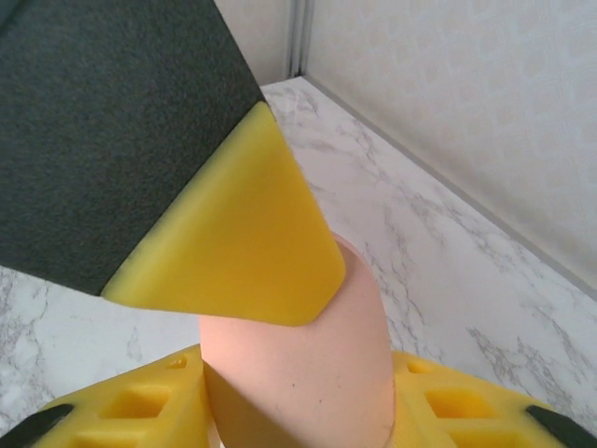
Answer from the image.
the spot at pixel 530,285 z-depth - 45.4 cm
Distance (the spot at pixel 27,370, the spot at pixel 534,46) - 62.9 cm
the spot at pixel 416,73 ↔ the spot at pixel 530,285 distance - 34.7 cm
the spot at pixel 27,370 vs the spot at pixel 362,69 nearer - the spot at pixel 27,370
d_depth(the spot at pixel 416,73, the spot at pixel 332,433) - 49.3 cm
